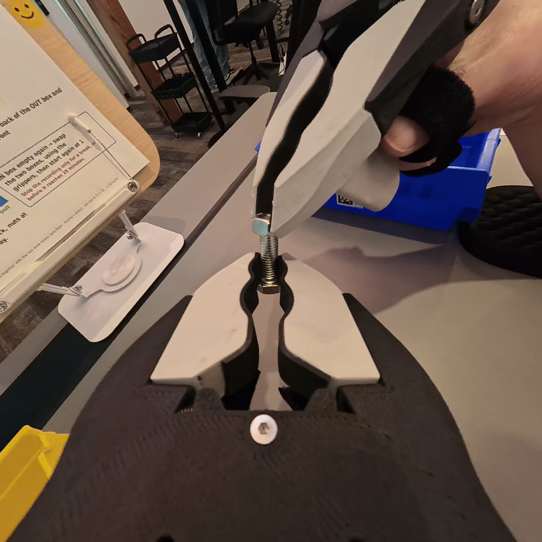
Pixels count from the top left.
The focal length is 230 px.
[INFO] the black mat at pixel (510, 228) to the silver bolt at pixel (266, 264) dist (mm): 321
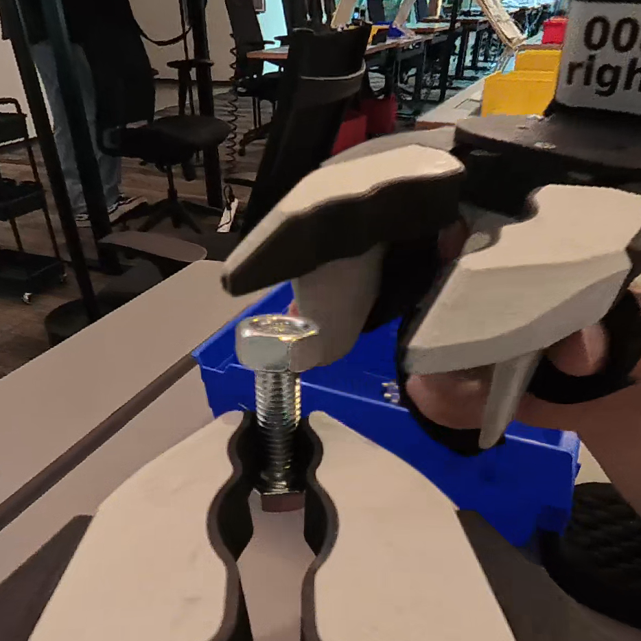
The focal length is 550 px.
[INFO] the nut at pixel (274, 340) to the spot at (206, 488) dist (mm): 32
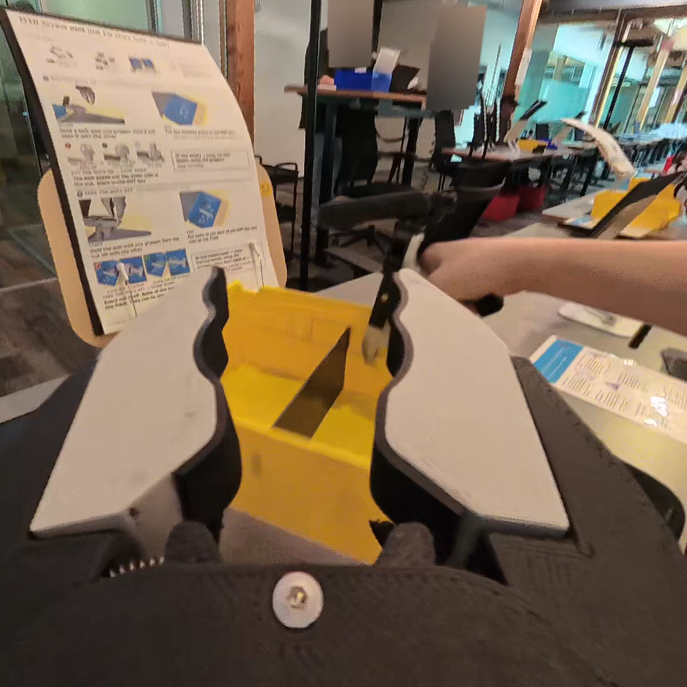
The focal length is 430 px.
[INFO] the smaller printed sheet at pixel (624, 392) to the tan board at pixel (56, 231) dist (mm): 930
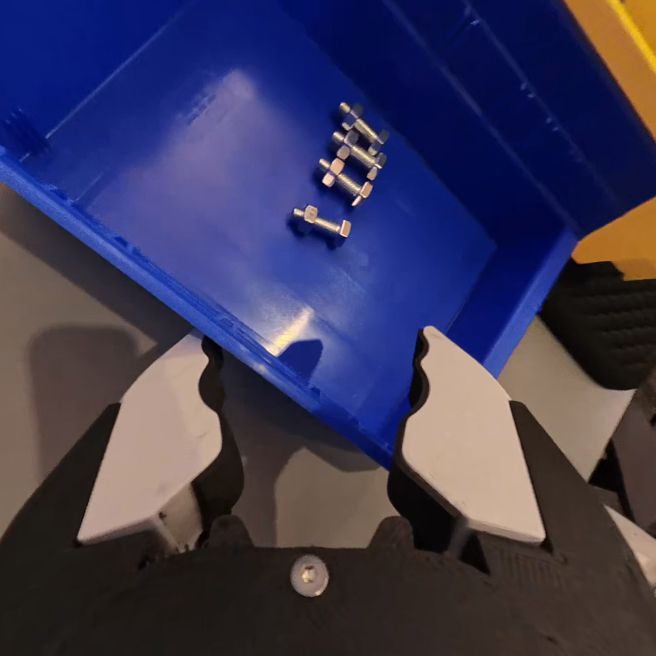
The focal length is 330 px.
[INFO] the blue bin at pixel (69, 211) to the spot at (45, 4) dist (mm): 109
